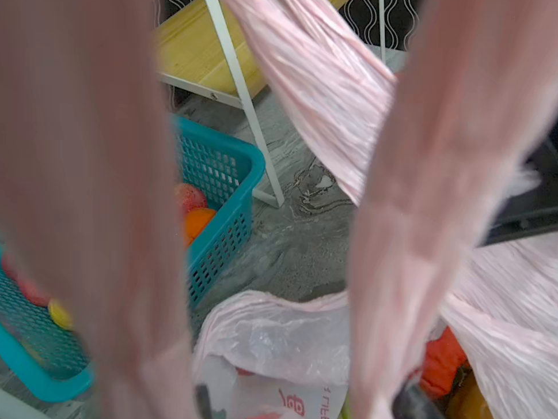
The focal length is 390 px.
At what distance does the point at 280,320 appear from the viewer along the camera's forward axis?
0.190m

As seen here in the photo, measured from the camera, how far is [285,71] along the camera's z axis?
0.390 feet

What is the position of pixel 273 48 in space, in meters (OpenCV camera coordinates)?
(-0.001, -0.046, 0.117)

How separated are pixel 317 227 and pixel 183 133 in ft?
0.613

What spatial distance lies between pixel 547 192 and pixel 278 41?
0.300ft

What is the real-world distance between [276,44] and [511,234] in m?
0.090

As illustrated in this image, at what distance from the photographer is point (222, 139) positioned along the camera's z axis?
0.422 metres

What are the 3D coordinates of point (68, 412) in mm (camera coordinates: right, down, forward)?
(-199, 180, 394)

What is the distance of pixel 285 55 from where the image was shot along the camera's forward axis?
11.7 centimetres

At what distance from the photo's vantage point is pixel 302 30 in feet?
0.378

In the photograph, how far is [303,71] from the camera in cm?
11.8

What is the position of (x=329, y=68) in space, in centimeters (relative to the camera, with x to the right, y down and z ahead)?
(1.6, -4.1, 11.7)

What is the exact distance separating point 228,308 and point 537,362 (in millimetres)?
128

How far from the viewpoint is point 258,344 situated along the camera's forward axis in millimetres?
193

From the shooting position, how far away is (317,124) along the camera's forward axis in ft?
0.396

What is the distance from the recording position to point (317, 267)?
16.79 inches
